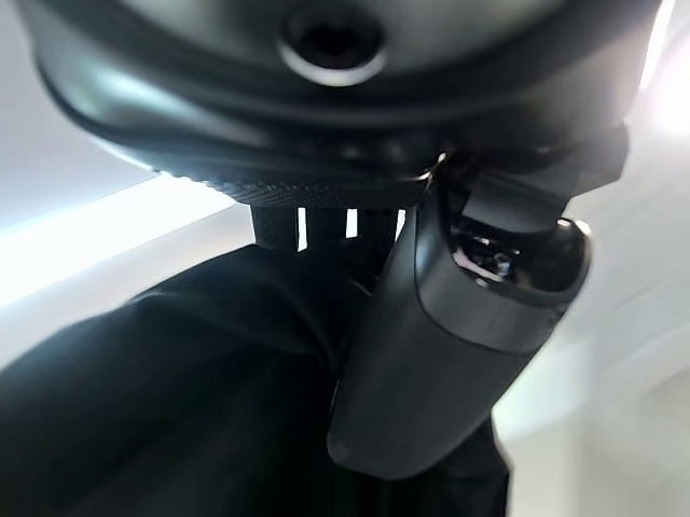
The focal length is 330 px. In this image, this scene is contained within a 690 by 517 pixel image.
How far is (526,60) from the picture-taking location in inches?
1.72

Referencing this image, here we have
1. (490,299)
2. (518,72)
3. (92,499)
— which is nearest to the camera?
(518,72)

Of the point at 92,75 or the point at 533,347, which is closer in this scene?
the point at 92,75

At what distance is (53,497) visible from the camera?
0.086 metres

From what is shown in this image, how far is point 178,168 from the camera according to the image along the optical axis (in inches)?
2.44

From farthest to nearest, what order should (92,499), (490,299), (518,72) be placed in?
(92,499) > (490,299) > (518,72)

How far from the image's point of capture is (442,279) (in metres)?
0.067

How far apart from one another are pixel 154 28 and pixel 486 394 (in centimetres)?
9.4

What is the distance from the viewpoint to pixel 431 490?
113mm

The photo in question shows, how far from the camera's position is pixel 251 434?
0.333 feet

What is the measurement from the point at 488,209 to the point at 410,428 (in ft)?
0.205

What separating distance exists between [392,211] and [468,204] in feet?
0.148

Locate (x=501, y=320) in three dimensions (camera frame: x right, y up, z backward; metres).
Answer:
(0.029, -0.010, -0.068)

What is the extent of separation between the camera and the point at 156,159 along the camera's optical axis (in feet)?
0.199

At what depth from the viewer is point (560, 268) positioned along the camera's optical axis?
0.069 meters

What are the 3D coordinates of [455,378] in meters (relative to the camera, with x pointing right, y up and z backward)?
(0.023, -0.026, -0.079)

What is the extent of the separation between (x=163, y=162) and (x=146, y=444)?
85mm

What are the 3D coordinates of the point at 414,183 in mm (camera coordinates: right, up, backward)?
(11, 18, -66)

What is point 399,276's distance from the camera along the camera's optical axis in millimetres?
76

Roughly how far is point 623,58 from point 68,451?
0.152m

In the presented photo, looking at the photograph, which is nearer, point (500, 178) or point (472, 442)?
point (500, 178)
